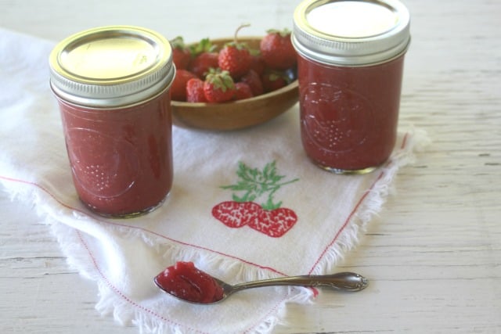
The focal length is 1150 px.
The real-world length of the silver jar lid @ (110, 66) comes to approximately 2.9 inches.
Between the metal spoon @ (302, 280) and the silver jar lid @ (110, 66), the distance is 6.9 inches.
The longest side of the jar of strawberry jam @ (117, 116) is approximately 4.6 inches.
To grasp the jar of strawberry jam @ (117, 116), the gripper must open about 2.6 inches.
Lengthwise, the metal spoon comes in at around 4.9 inches.
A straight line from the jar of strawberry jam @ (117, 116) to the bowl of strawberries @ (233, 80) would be 5.2 inches long.
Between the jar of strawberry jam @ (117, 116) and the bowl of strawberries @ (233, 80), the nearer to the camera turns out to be the jar of strawberry jam.
